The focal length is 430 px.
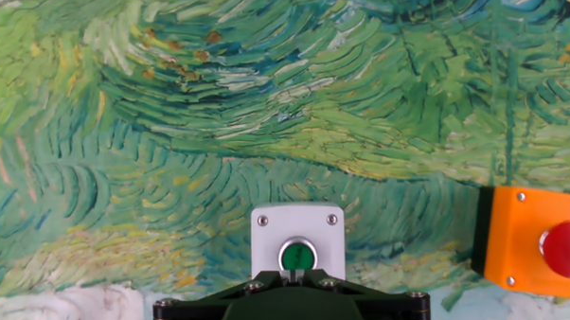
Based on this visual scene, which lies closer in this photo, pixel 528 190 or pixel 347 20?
pixel 528 190

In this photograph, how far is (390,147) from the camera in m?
0.39

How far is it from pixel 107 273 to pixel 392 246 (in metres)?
0.26

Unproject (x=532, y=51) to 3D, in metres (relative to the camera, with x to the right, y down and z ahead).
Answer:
(0.226, -0.099, 0.389)

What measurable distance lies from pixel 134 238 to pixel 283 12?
247mm

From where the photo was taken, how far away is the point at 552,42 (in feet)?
1.28

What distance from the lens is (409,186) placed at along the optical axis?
38.9cm

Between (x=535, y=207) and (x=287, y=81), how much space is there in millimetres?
229

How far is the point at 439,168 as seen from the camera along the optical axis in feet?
1.27

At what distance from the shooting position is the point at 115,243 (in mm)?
394

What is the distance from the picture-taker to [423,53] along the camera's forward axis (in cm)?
39.2

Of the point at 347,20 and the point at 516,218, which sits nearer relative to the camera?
the point at 516,218

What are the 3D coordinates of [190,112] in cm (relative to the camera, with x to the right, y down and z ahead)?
(-8.6, -4.4, 39.5)

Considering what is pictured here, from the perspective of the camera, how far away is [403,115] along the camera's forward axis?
0.39 m

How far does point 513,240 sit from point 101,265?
0.35m

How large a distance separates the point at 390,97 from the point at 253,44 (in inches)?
5.31

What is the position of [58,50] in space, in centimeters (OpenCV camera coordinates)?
(-20.8, -10.0, 40.1)

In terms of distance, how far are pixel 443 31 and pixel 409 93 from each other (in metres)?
0.06

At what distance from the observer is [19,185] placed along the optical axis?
39.7cm

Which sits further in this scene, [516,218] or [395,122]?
[395,122]

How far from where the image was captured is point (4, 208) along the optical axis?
396 millimetres
